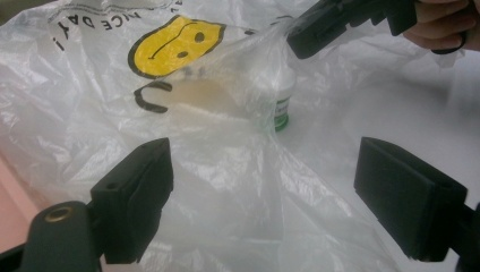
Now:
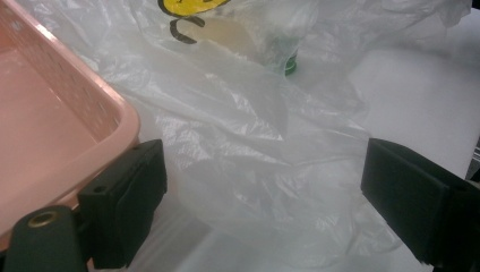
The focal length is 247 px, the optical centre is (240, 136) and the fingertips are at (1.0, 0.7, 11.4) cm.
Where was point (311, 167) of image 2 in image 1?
[312, 250]
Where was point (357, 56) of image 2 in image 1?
[350, 96]
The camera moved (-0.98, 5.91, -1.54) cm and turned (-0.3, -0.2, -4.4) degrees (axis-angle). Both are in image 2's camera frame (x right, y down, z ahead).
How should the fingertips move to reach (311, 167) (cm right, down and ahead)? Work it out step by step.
In image 1: (312, 250)
Lens distortion: small
Without the rotation = (312, 250) rotated by (0.3, 0.2, 4.4) degrees = (304, 254)
Parallax in y = 254 - 167 = 87 px
Pixels from centre = 254 - 136 = 118 px
Depth = (focal length * move down - pixels from centre * move ahead) / parallax = (247 * 5.91 - 118 * (-1.54)) / 87 = (1459.77 - (-181.72)) / 87 = 1641.49 / 87 = 18.9 cm
Right of the camera = (x - centre x) * depth / focal length = (311 - 240) * 18.9 / 247 = 5.4 cm
Down from the camera = (y - centre y) * depth / focal length = (167 - 136) * 18.9 / 247 = 2.4 cm
From the fingertips = (right, down, depth) - fingertips = (5.4, 2.4, 18.9) - (1.0, 0.7, 11.4) = (4.4, 1.7, 7.5) cm
If I closed now, would that point be between the fingertips? no
